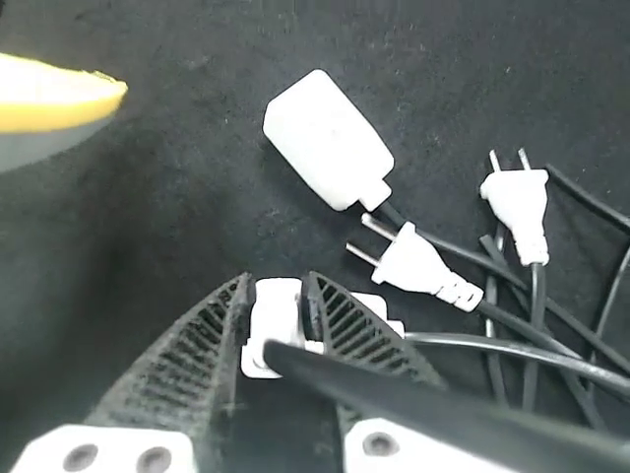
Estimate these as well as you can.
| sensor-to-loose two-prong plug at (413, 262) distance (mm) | 165 |
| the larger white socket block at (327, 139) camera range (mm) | 171 |
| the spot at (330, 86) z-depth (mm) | 174 |
